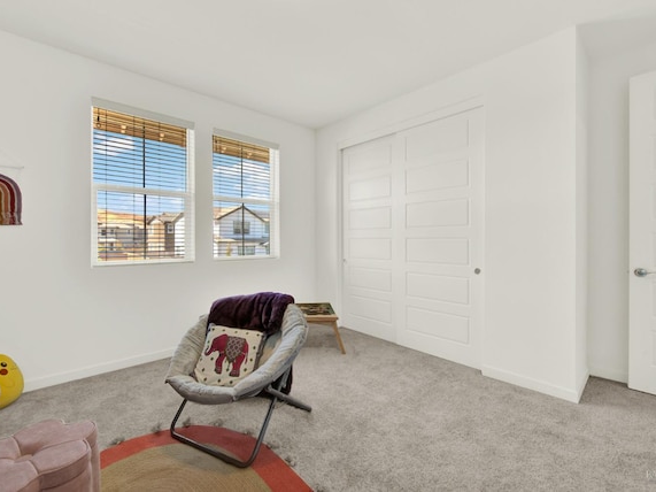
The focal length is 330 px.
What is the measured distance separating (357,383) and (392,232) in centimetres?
173

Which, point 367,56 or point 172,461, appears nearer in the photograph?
point 172,461

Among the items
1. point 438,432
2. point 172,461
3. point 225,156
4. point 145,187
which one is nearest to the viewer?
point 172,461

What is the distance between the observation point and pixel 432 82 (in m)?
3.29

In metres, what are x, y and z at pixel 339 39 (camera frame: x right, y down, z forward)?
(0.09, -1.60, 2.59)

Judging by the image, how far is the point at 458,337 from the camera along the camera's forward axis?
321cm

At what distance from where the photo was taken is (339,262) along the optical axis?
14.6 feet

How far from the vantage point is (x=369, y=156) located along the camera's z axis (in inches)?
160

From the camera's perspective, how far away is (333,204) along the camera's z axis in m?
4.42

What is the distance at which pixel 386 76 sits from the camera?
3173 millimetres

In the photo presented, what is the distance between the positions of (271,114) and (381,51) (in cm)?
174

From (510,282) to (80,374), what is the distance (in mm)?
3675

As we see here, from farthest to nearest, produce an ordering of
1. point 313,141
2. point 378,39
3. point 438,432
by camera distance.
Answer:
point 313,141
point 378,39
point 438,432

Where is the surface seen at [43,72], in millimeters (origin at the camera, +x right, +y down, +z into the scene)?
(-2264, -1371, 2576)

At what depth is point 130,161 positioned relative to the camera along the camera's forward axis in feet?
10.1

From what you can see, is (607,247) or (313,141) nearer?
(607,247)

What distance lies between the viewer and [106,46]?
2618 mm

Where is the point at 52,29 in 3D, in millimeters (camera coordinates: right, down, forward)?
(-2039, -1599, 2399)

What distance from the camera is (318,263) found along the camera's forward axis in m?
4.67

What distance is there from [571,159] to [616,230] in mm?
849

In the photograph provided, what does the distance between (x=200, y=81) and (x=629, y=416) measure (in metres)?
4.32

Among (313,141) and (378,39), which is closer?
(378,39)

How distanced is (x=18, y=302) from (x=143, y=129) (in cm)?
178
